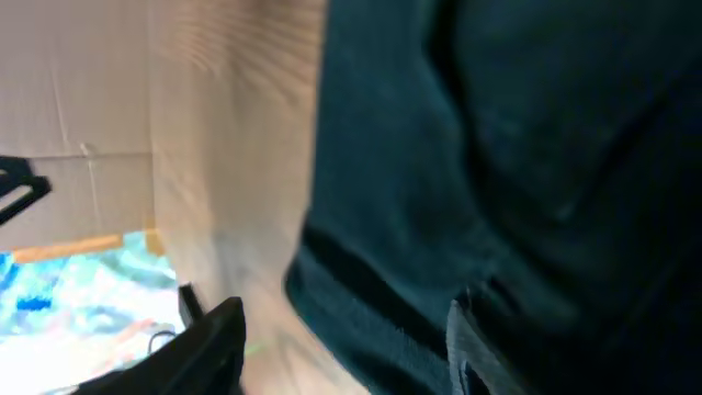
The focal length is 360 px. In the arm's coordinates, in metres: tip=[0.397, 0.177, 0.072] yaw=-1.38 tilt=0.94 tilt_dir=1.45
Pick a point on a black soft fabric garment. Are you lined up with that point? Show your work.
Black soft fabric garment: at (508, 164)
Going straight down, the gripper lands at: (505, 261)
Error right in the image: about -0.004 m
Error up in the image: about 0.038 m
Image right, in the arm's axes = (cos(yaw), sin(yaw)) = (cos(-1.38), sin(-1.38)) = (0.190, -0.982)
Image up, in the arm's axes = (-sin(yaw), cos(yaw)) = (0.982, 0.190)
Move = error right * image right + error up * image up = -0.004 * (0.190, -0.982) + 0.038 * (0.982, 0.190) = (0.037, 0.011) m
New position = tip + move = (0.397, 0.177) + (0.037, 0.011) = (0.434, 0.188) m
Length of the move = sqrt(0.037^2 + 0.011^2) = 0.039 m
Lined up (within 0.02 m)? 0.039 >= 0.02, so no
